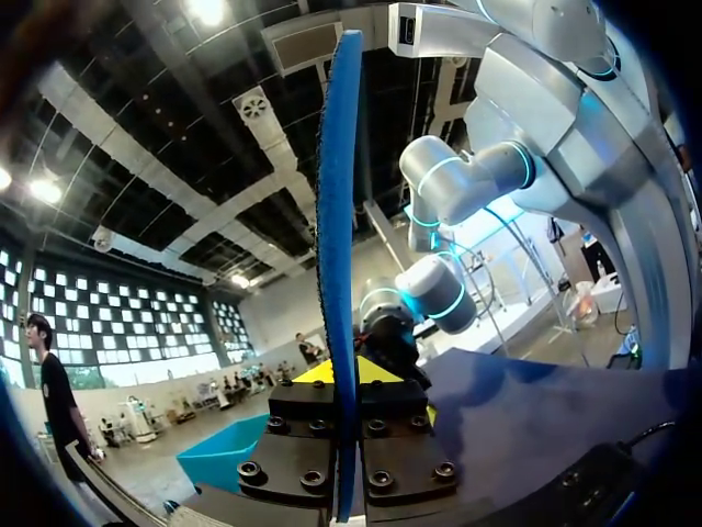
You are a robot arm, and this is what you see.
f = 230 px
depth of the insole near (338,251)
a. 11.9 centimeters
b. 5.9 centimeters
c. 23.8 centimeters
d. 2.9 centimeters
b. 5.9 centimeters
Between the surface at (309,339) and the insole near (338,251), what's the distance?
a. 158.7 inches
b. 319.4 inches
b. 319.4 inches
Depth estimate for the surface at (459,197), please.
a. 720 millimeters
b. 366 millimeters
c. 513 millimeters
b. 366 millimeters
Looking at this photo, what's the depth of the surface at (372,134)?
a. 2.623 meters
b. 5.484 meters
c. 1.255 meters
b. 5.484 meters
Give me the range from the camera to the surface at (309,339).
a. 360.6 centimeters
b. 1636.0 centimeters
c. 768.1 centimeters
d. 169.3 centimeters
c. 768.1 centimeters
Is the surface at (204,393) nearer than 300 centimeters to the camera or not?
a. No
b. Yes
a. No
